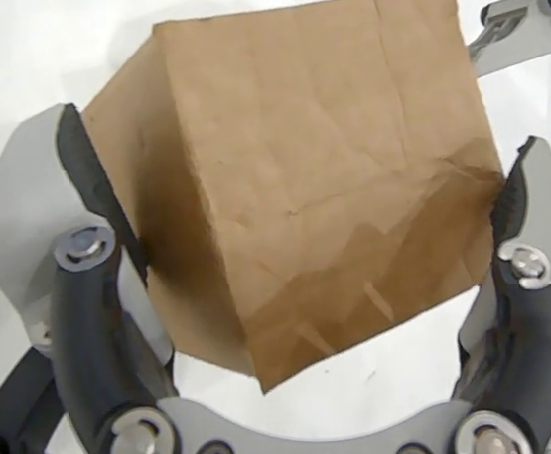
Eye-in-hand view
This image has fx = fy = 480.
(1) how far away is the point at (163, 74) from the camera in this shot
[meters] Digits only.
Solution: 0.096
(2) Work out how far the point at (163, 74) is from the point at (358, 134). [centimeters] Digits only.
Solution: 4.4
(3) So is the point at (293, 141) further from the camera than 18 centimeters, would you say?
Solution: no
